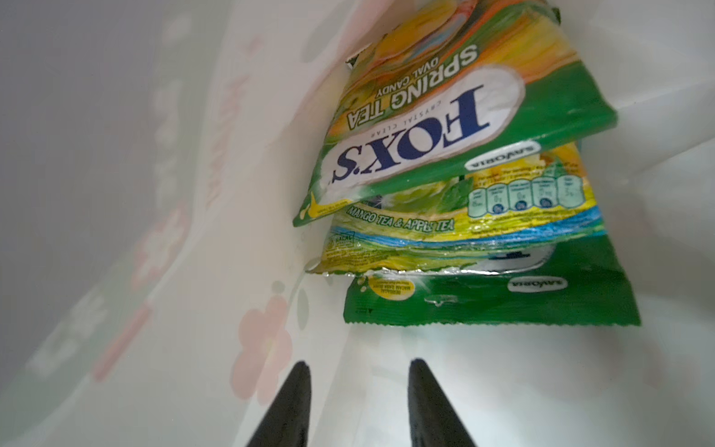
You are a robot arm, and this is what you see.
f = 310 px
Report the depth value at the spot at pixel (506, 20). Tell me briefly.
Seen from the camera, the spot at pixel (506, 20) lies at a depth of 12.8 centimetres.
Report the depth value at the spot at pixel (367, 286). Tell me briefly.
Seen from the camera, the spot at pixel (367, 286) lies at a depth of 19.3 centimetres.
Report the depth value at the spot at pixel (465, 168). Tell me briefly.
Seen from the camera, the spot at pixel (465, 168) lies at a depth of 12.1 centimetres.
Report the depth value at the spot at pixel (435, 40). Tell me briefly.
Seen from the camera, the spot at pixel (435, 40) lies at a depth of 15.3 centimetres.
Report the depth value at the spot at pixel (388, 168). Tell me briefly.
Seen from the camera, the spot at pixel (388, 168) lies at a depth of 13.9 centimetres.
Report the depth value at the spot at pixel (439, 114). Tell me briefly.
Seen from the camera, the spot at pixel (439, 114) lies at a depth of 13.2 centimetres.
